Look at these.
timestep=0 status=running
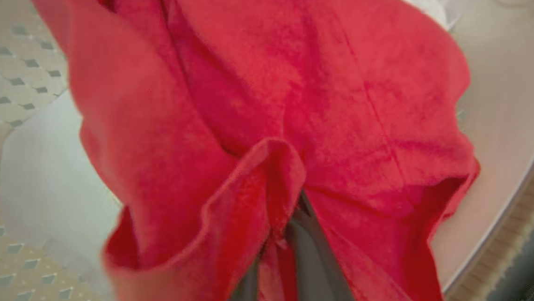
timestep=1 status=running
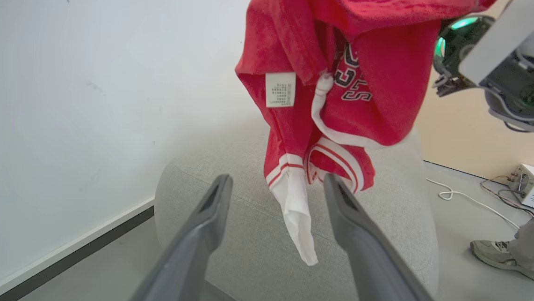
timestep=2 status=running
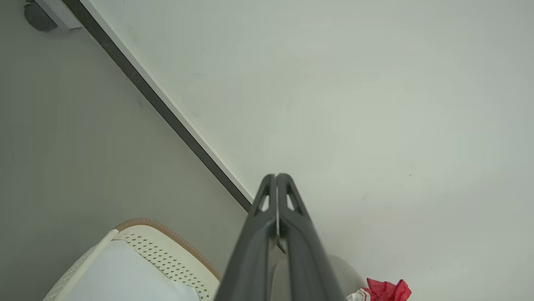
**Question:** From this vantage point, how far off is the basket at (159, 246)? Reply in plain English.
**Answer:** From the viewpoint of this photo, the basket at (159, 246) is 0.433 m away.

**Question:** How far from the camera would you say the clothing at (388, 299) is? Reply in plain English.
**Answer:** The estimated depth of the clothing at (388, 299) from the camera is 0.519 m.

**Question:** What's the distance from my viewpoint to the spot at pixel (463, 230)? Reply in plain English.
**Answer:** From where the picture was taken, the spot at pixel (463, 230) is about 0.806 m away.

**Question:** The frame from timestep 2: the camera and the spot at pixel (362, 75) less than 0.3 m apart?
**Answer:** nope

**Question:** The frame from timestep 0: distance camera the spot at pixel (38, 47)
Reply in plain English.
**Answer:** The spot at pixel (38, 47) sits 0.126 m from the camera.

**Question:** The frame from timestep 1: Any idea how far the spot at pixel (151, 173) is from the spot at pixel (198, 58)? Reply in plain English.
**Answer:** The segment joining the spot at pixel (151, 173) and the spot at pixel (198, 58) has a length of 0.395 m.

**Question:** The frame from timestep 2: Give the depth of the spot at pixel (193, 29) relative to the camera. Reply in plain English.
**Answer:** The distance from the camera to the spot at pixel (193, 29) is 0.605 m.

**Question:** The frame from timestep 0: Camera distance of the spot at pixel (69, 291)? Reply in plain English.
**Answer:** The z-distance from the camera to the spot at pixel (69, 291) is 0.133 m.

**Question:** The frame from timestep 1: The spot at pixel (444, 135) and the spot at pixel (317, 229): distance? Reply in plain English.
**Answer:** The spot at pixel (444, 135) and the spot at pixel (317, 229) are 1.513 m apart.

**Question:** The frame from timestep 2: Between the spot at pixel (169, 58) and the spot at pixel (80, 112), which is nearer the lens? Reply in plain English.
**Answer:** The spot at pixel (80, 112) and the spot at pixel (169, 58) differ in depth, and the closer of them is the spot at pixel (80, 112).

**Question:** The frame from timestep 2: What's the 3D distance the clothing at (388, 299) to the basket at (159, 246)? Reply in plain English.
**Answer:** The direct distance between the clothing at (388, 299) and the basket at (159, 246) works out to 0.543 m.

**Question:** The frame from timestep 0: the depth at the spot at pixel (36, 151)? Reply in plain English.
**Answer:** Seen from the camera, the spot at pixel (36, 151) lies at a depth of 0.147 m.

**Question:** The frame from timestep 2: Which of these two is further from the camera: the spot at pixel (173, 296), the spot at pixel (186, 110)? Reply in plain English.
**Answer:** Between the spot at pixel (173, 296) and the spot at pixel (186, 110), the greater distance from the camera belongs to the spot at pixel (186, 110).

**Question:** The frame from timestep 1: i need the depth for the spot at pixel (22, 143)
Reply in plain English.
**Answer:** The spot at pixel (22, 143) sits 0.423 m from the camera.

